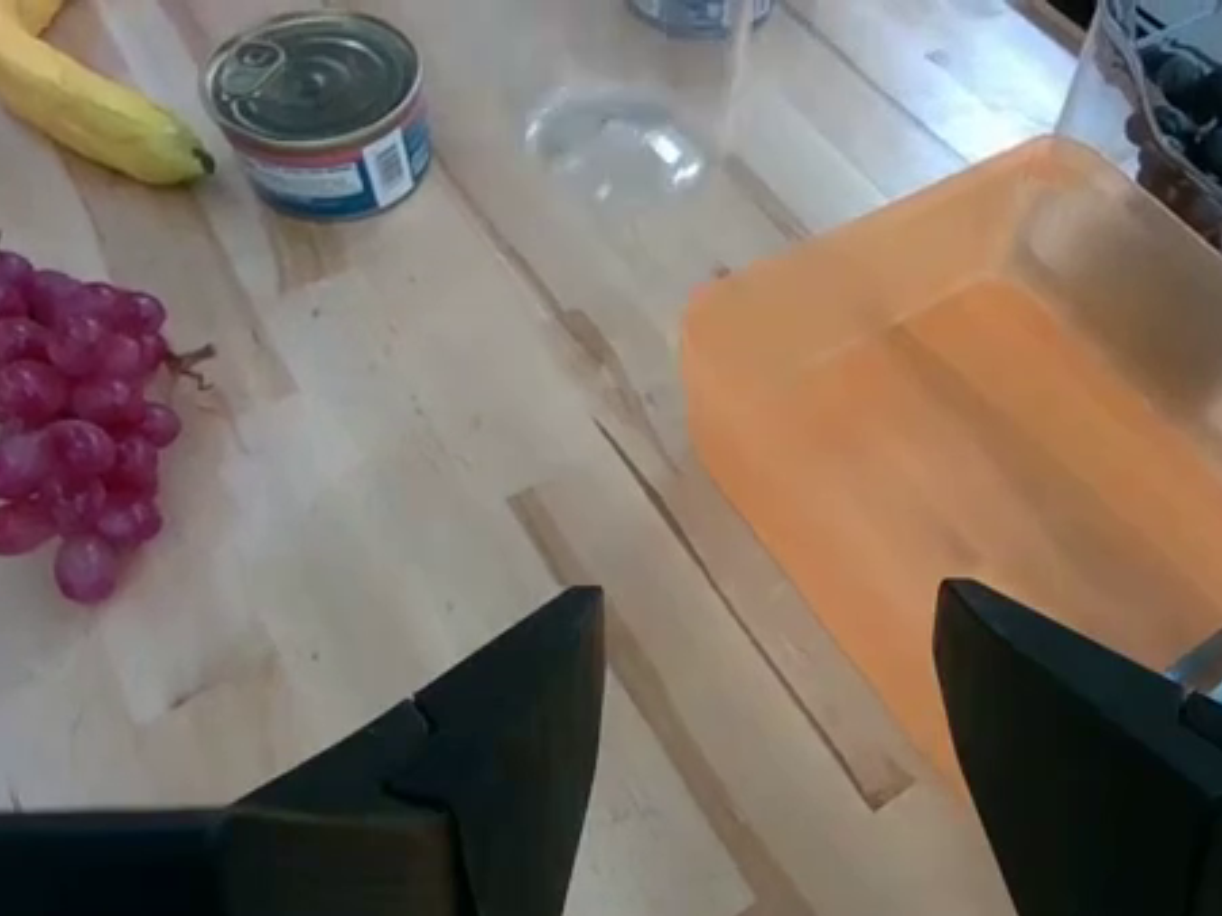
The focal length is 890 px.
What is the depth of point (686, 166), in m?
0.405
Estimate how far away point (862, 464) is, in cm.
33.1
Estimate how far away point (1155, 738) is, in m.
0.068
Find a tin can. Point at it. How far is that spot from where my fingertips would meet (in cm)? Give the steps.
Where the fingertips would meet: pixel (791, 629), depth ≈ 10.9 cm
Tin can: pixel (315, 104), depth ≈ 34.5 cm
Forward = object depth − fingertip depth = 34.5 − 10.9 = 23.6 cm
Right of the fingertips ≈ -16.4 cm
Down from the fingertips ≈ -16.6 cm
Straight-line distance = √(forward² + right² + down²) = √(23.6² + (-16.4)² + (-16.6)²) = 33.2 cm
